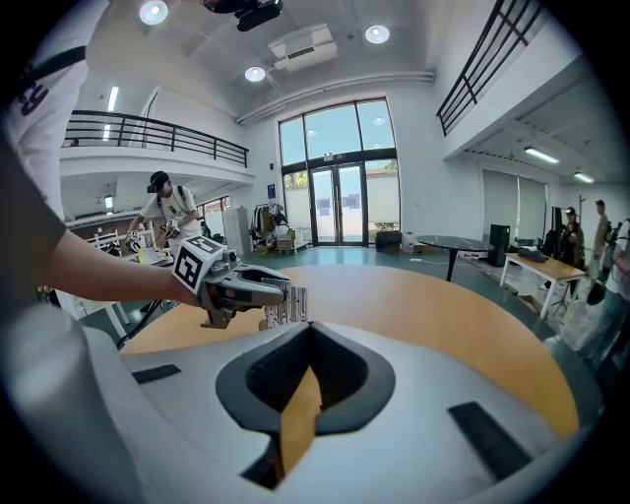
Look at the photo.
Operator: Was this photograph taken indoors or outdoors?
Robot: Indoors
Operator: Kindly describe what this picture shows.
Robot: In a spacious, high-ceilinged room, a wide-angle view shows a person's arm with a gripper bearing a black-and-white marker reaching towards a small metallic object on a round wooden table, with other people in the background.
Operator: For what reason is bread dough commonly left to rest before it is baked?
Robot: It is left to rest so that the yeast can produce gas and make the dough rise.
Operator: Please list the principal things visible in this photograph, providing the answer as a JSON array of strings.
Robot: ["round wooden table", "hand-held gripper with black-and-white marker", "small silver metallic object", "person's arm", "people", "glass doors", "windows", "ceiling lights", "balcony railings", "dark round table", "rectangular wooden table"]
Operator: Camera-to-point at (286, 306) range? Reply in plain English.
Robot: The point at (286, 306) is at a depth of 0.24 metres.
